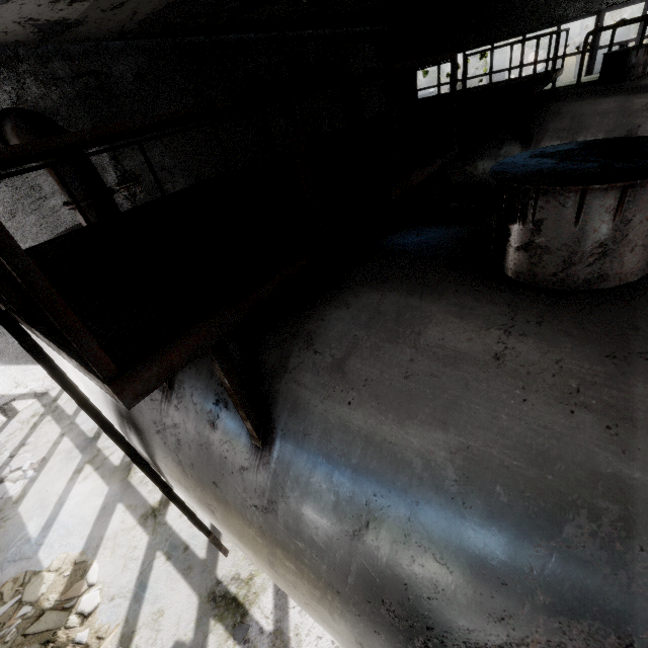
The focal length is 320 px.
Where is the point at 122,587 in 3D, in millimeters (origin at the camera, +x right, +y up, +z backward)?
(-2691, -3514, -4316)

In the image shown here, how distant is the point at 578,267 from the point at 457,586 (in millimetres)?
1418

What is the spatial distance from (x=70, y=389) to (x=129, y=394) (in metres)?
1.71

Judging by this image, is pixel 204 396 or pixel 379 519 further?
pixel 204 396

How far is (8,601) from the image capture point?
14.6ft

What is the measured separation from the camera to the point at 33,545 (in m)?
5.09

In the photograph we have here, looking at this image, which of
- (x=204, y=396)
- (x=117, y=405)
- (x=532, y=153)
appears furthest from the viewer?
(x=117, y=405)

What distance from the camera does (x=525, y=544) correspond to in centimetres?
117

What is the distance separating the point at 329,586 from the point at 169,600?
371 centimetres

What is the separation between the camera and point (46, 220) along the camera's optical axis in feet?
25.6

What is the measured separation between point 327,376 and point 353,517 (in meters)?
0.70

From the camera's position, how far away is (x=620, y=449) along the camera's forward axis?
1.11m

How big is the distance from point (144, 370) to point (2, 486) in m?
7.94

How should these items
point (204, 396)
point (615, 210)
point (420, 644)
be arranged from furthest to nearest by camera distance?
1. point (204, 396)
2. point (420, 644)
3. point (615, 210)

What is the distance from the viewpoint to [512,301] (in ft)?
5.09

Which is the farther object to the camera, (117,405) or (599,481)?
(117,405)

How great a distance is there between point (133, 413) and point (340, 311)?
237 cm

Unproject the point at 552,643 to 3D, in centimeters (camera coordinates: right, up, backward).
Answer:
(78, -109, -111)

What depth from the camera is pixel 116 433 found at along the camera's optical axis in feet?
9.12

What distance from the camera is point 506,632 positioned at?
118 cm

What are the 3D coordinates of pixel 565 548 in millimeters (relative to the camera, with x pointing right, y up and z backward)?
(828, -769, -1111)

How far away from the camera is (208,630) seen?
12.3 feet

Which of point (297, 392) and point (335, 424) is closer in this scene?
point (335, 424)
